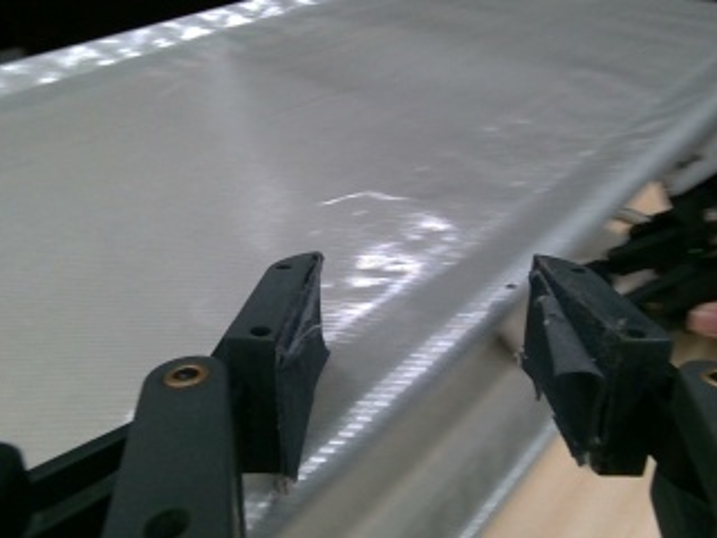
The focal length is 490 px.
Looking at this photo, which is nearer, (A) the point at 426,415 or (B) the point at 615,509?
(B) the point at 615,509

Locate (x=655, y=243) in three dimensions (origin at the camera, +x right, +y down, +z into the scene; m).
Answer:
(0.196, -0.017, 0.308)

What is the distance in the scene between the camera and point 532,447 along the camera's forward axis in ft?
0.913

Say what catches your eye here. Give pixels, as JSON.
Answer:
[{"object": "stiff metal shelf", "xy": [249, 169]}]

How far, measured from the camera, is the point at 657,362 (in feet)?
0.227

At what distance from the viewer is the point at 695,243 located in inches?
11.19

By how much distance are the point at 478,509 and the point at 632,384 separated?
0.218m

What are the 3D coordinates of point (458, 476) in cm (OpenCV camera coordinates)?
(5.6, 11.6, 26.9)

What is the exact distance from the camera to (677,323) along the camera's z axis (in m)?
0.272

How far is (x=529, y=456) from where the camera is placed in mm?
275

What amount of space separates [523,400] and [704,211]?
152 millimetres

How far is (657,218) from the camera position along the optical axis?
0.319 metres

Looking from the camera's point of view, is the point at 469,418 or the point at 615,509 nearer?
the point at 615,509

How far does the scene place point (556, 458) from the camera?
0.272 m

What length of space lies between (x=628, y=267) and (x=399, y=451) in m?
0.199

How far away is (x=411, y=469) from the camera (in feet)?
0.901

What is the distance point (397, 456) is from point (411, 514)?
1.31 inches
